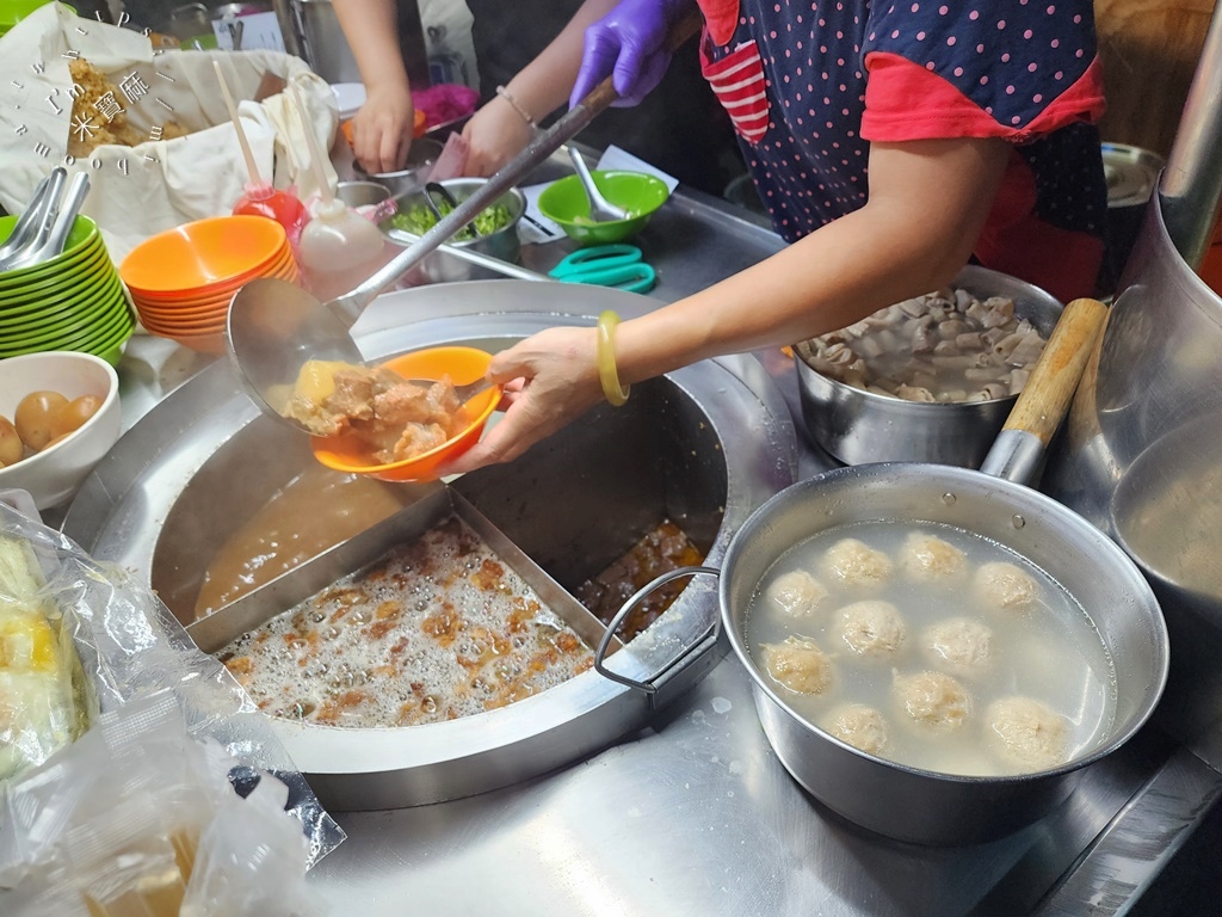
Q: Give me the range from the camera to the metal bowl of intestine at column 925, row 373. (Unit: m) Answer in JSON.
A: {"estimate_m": 0.787}
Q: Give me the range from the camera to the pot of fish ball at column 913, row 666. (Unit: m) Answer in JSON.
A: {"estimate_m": 0.610}
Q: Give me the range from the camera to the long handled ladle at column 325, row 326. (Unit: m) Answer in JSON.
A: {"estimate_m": 0.892}
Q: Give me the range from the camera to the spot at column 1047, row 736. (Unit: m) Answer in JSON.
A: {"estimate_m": 0.557}
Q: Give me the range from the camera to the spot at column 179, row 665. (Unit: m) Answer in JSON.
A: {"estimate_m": 0.590}
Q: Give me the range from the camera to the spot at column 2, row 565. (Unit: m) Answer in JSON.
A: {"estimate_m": 0.623}
